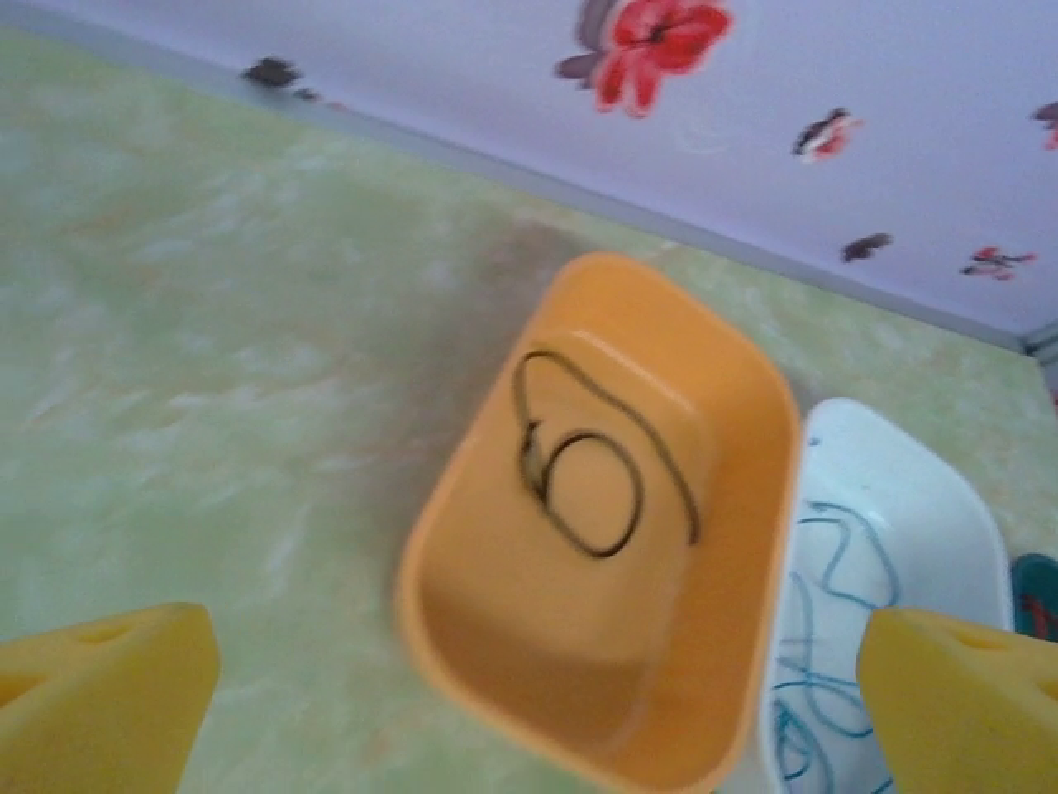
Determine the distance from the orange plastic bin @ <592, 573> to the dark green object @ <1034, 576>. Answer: 30.0 cm
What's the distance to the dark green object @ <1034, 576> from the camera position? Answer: 41.1 cm
